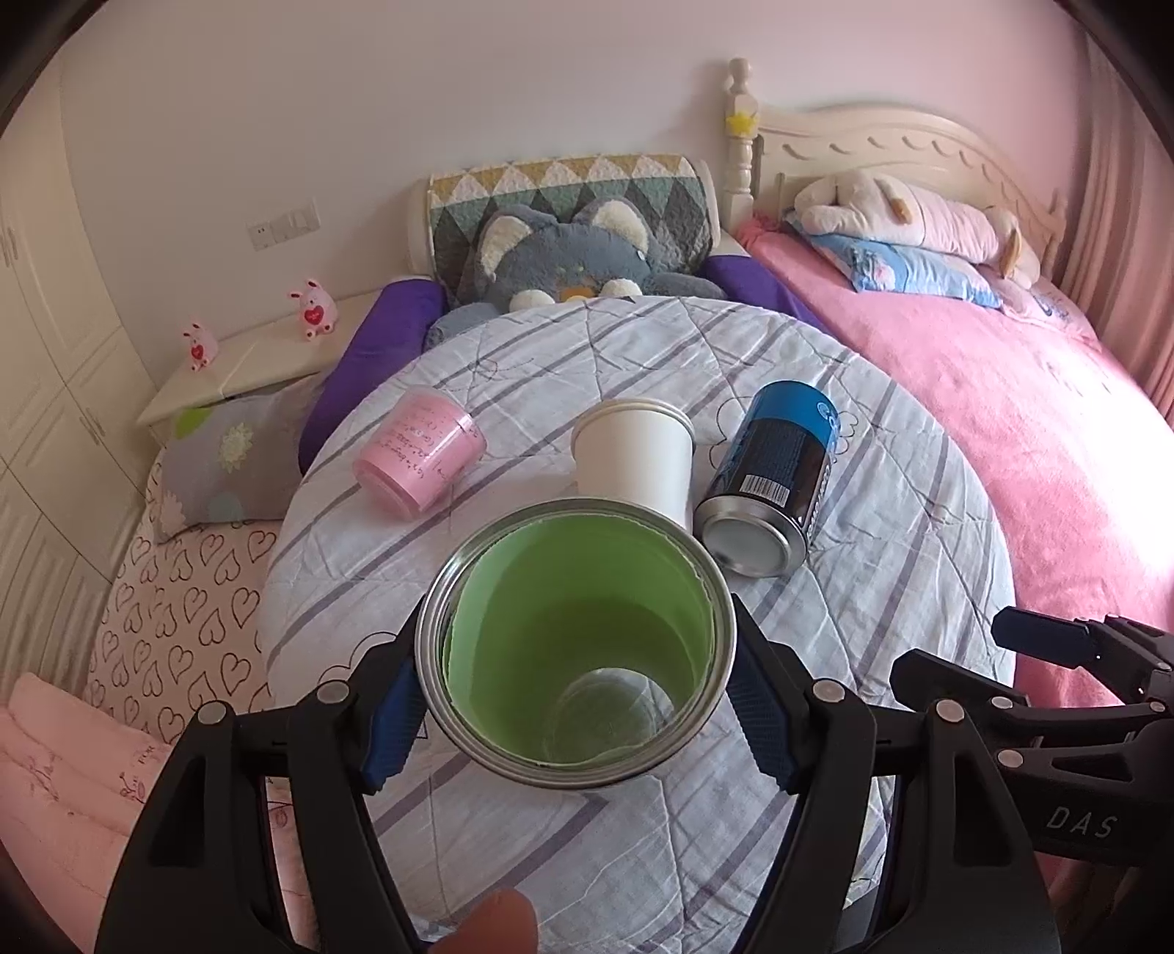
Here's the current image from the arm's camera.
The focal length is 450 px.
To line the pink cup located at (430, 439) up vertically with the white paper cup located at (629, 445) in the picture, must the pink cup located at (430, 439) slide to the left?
No.
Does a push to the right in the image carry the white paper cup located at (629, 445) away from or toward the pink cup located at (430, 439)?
Away from.
